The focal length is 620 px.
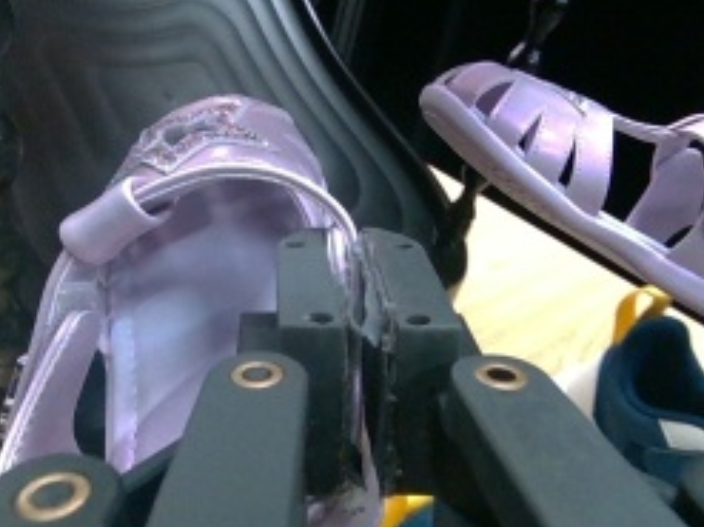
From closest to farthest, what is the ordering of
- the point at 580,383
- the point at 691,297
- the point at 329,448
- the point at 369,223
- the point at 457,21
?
the point at 329,448, the point at 691,297, the point at 369,223, the point at 580,383, the point at 457,21

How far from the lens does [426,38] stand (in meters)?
1.53

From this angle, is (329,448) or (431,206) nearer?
(329,448)

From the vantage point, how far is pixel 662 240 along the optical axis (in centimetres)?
29.5

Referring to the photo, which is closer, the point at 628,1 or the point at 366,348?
the point at 366,348

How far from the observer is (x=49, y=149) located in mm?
250

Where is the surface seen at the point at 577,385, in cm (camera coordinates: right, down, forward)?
(12.9, 7.1, 36.4)

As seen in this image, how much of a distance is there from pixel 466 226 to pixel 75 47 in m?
0.22

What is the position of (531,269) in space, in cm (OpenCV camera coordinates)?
(16.0, 0.6, 57.1)

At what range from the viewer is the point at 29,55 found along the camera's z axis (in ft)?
0.88

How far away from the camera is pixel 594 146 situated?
0.804 ft

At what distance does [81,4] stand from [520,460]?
0.32 meters

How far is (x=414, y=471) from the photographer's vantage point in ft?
0.28

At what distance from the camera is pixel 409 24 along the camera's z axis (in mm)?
1549

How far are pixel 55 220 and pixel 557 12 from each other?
0.23m

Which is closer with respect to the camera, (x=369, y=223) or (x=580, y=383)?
(x=369, y=223)

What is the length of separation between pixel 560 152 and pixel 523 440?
19.8cm

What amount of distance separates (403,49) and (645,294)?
1351 mm

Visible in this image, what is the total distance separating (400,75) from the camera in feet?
5.28

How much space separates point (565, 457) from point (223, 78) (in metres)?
0.30

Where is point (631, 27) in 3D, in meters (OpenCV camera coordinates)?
(0.532, -0.452, 1.244)

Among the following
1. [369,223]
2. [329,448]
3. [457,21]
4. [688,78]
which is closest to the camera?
[329,448]

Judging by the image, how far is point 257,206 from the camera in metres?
0.14
